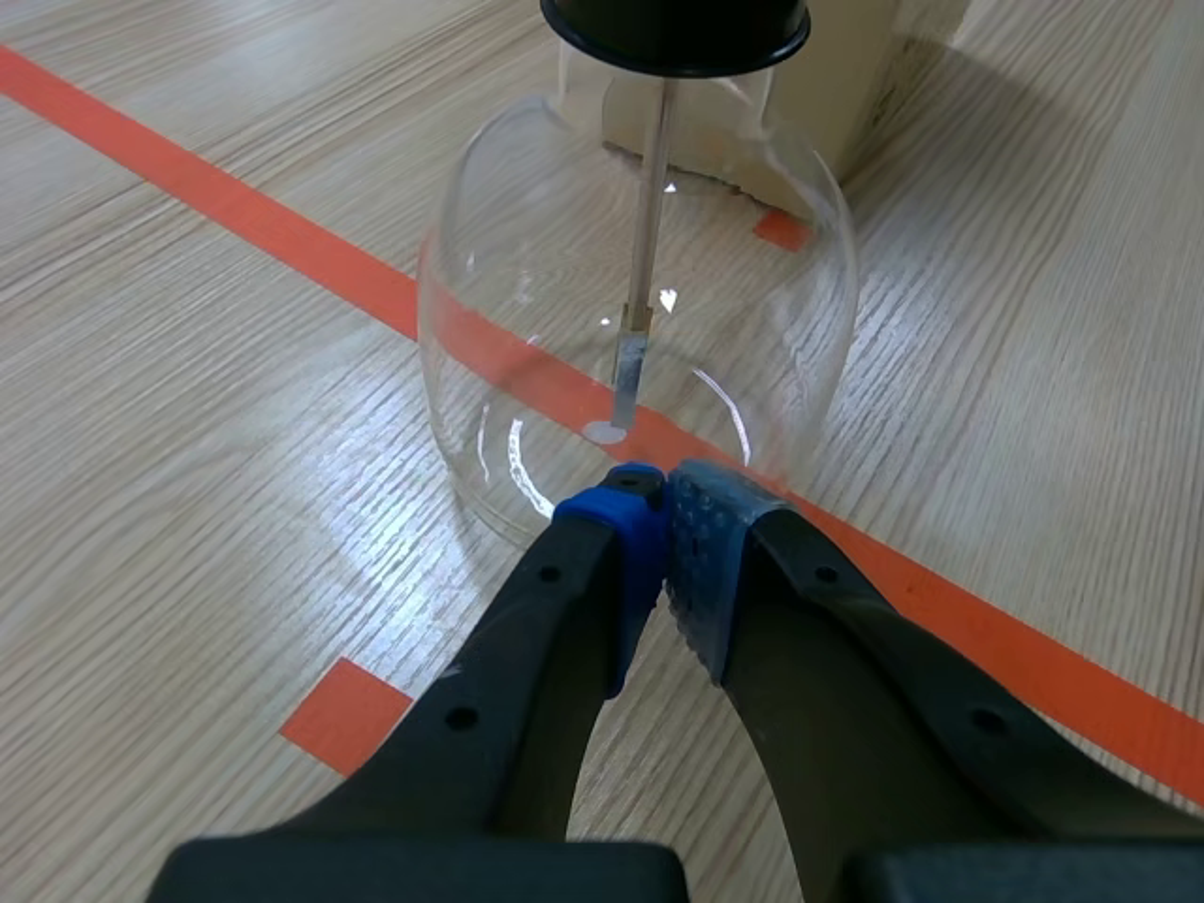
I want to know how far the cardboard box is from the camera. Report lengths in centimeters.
22.7 centimetres.
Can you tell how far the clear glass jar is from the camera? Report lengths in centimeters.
24.6 centimetres.
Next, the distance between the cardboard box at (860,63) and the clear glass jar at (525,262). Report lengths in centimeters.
12.2 centimetres.
